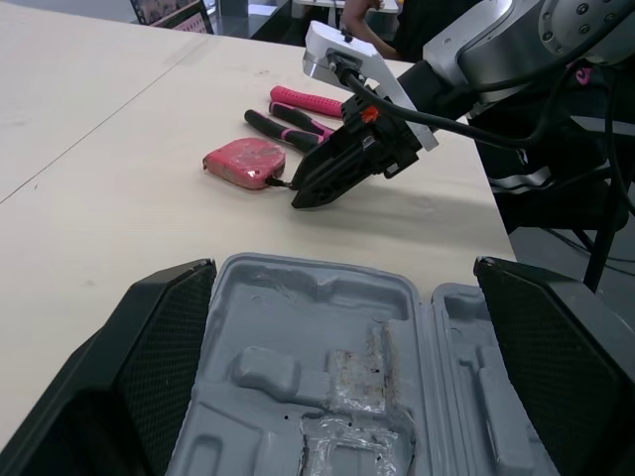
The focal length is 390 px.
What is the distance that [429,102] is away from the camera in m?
0.266

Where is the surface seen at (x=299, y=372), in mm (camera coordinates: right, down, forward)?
(-8, 68, 197)

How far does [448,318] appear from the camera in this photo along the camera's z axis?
0.227m

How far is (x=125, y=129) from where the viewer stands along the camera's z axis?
398 millimetres

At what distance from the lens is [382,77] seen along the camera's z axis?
246mm

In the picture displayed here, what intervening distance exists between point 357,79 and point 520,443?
0.693ft

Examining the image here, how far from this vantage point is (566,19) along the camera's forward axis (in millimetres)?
213

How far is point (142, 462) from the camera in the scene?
64 millimetres

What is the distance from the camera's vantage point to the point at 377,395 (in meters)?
0.193

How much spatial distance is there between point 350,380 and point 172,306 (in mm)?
145

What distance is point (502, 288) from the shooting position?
0.090 meters

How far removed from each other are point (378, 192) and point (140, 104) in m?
0.298

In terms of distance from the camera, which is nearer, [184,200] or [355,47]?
[355,47]

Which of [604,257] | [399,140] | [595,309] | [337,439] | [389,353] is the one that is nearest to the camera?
[595,309]

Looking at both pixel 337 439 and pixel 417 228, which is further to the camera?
pixel 417 228

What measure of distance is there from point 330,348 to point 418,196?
18.3cm

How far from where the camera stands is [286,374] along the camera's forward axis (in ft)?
0.633

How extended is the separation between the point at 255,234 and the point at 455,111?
0.555ft

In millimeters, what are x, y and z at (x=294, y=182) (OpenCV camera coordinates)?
(-17, -47, 324)

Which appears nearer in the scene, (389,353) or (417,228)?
(389,353)

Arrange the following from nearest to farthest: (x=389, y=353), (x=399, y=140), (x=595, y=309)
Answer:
(x=595, y=309)
(x=389, y=353)
(x=399, y=140)

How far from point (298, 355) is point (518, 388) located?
14.0 centimetres

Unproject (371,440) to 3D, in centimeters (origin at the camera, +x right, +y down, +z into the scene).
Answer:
(2.6, 9.2, 17.6)
